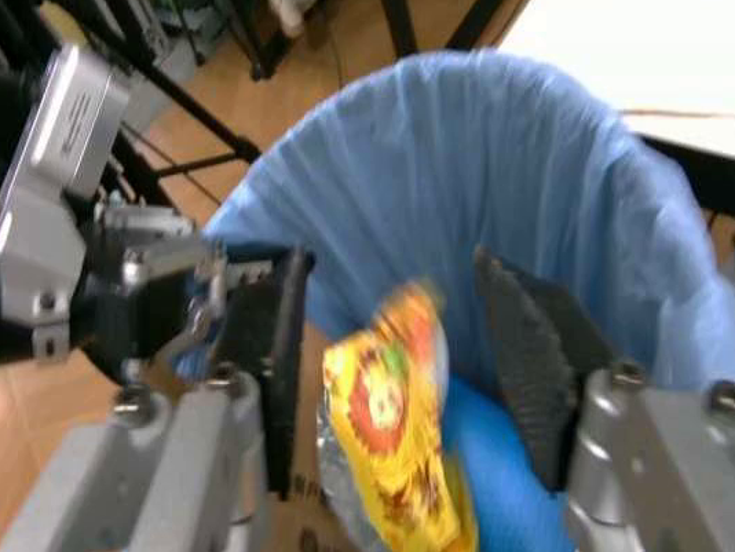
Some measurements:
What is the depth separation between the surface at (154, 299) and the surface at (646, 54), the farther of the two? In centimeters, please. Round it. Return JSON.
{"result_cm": 7}
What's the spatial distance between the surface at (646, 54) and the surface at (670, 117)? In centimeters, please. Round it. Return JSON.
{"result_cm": 4}
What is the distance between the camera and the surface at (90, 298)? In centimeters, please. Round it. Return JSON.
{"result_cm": 17}
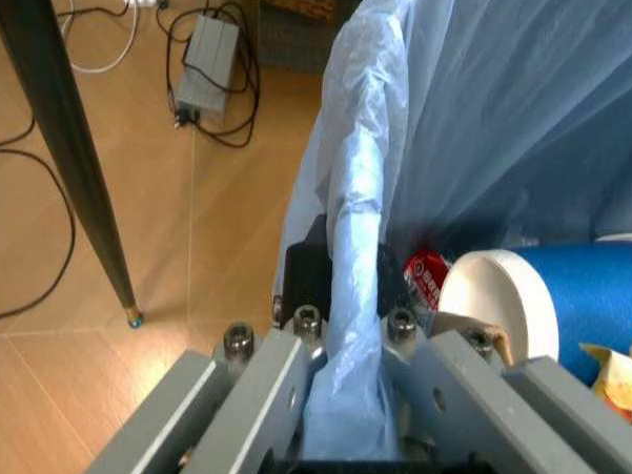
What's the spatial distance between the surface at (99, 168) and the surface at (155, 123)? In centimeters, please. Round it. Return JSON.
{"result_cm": 54}
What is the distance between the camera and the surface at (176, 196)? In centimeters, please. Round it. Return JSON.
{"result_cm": 85}
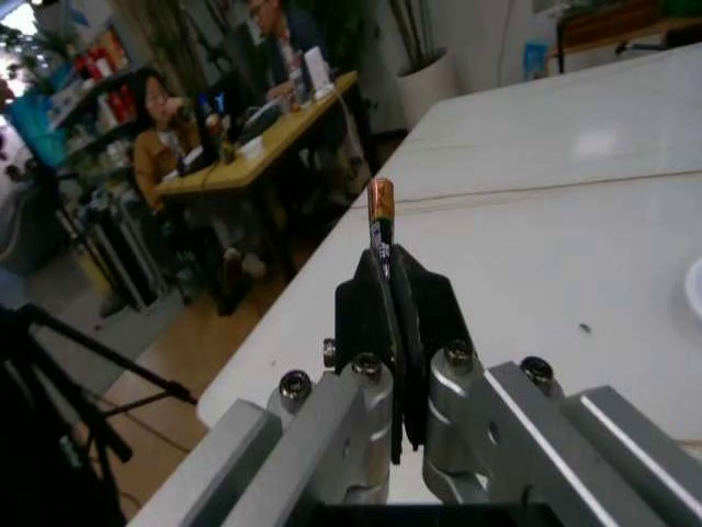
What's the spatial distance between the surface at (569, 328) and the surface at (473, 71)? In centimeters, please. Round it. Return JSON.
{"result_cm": 226}
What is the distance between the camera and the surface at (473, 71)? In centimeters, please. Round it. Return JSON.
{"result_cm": 228}
